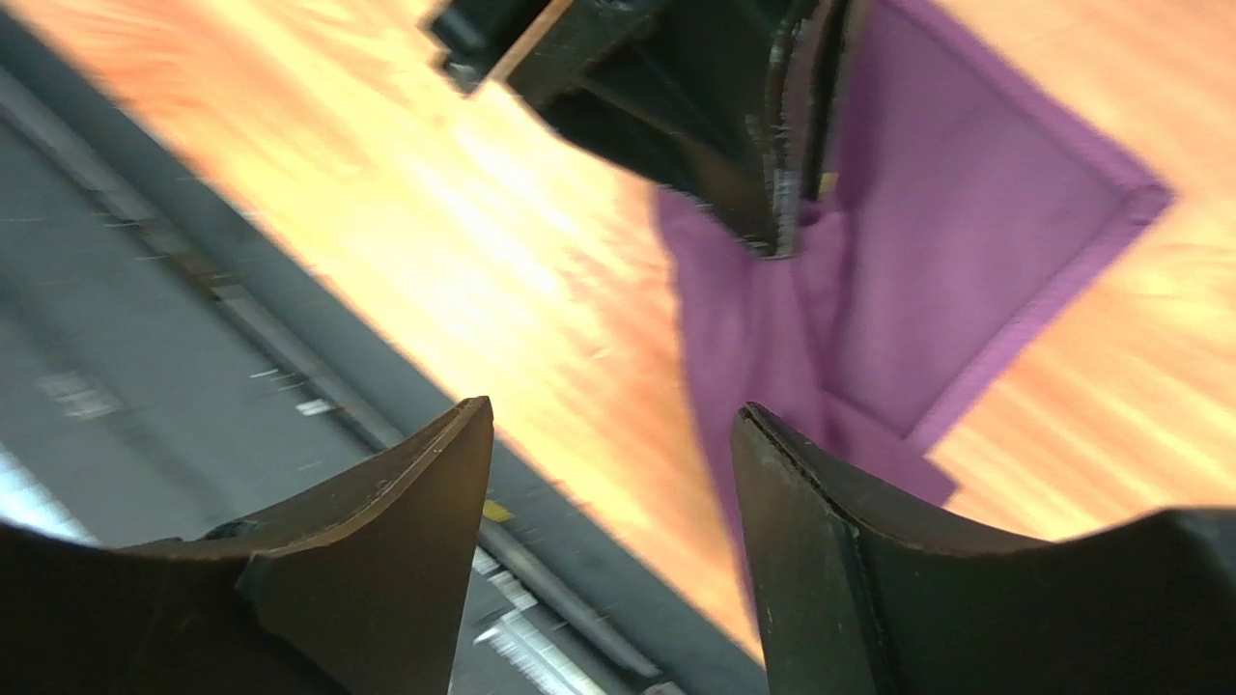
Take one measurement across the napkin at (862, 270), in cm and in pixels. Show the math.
Actual size ≈ 15.0 cm
Endpoints: (710, 466), (1016, 73)
Size in pixels = √((1016 - 710)² + (466 - 73)²) = 498 px
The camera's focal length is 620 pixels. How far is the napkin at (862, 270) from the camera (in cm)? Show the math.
Depth = focal length × actual size / size in pixels = 620 × 15.0 / 498 = 18.7 cm
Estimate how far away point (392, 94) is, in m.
0.22
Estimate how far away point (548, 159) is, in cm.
21.0
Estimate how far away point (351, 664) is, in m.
0.07
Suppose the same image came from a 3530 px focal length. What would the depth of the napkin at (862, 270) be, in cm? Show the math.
Depth = focal length × actual size / size in pixels = 3530 × 15.0 / 498 = 106.3 cm
